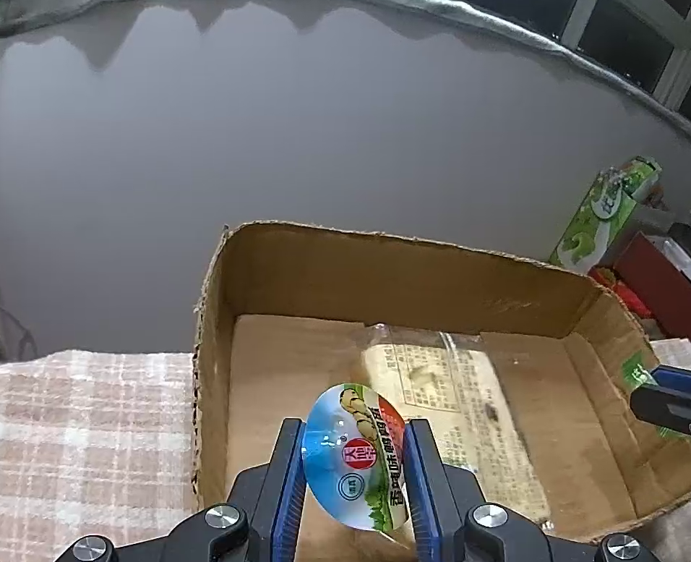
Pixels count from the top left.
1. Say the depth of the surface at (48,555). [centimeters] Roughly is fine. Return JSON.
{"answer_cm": 13}
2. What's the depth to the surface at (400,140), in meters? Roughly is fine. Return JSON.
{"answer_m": 0.64}
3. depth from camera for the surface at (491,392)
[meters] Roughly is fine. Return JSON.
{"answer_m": 0.21}
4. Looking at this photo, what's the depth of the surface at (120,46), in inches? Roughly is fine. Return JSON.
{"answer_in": 17}
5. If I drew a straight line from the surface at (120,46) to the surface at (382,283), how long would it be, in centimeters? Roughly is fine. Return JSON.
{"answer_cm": 45}
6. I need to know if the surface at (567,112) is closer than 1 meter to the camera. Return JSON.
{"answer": true}
